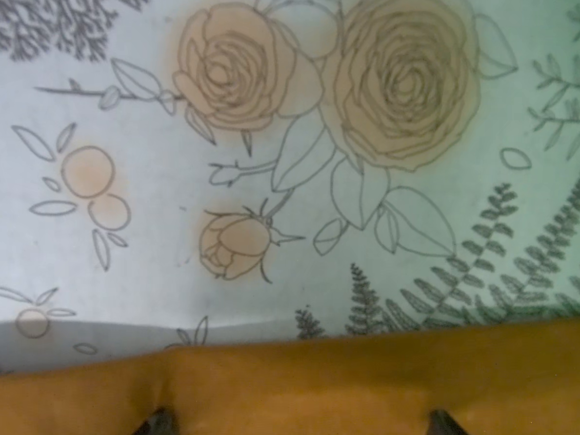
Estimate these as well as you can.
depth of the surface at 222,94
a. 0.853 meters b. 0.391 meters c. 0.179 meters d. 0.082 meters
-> d
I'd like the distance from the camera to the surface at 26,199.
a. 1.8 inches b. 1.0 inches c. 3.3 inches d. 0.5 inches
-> c
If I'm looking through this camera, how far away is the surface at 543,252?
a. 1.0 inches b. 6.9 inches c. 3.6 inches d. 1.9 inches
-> c
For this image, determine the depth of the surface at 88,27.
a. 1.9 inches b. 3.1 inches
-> b
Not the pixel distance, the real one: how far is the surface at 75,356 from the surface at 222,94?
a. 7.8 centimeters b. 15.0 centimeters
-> a
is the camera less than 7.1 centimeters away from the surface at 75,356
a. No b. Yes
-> a
